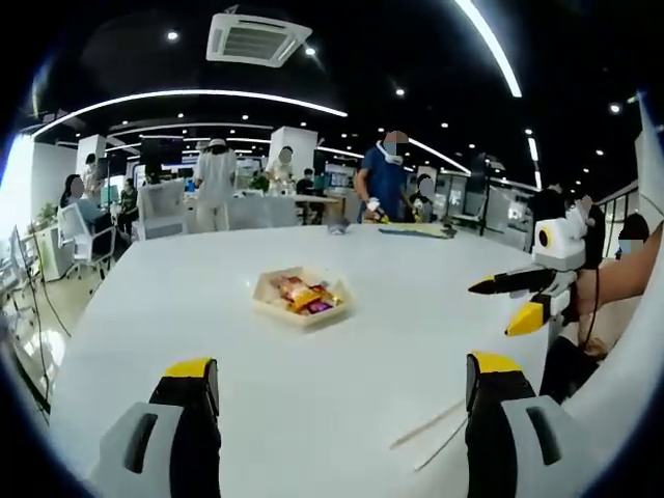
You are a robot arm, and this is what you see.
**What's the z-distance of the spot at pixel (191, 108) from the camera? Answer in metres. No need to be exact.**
3.27

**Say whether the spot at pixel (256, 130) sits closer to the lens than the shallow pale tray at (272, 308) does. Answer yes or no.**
No

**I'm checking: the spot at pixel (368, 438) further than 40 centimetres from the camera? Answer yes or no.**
No

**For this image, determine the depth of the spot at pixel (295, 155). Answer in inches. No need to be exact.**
206

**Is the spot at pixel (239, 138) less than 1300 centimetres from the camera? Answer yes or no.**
Yes

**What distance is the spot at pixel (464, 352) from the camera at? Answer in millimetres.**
317

